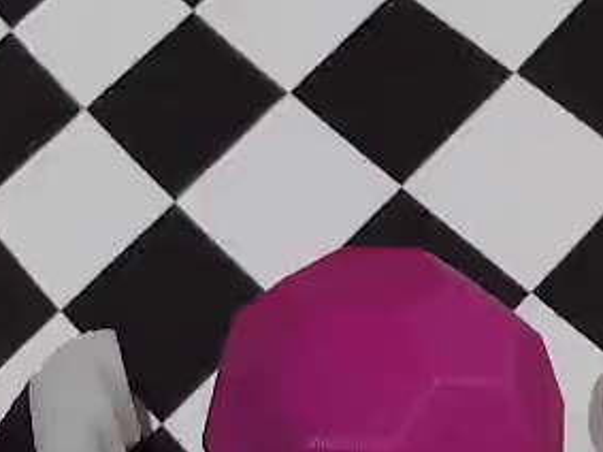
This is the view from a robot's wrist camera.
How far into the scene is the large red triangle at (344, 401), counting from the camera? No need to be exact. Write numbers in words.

No large red triangle in view.

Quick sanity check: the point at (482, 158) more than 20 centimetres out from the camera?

No.

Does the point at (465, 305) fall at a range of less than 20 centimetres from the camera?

Yes.

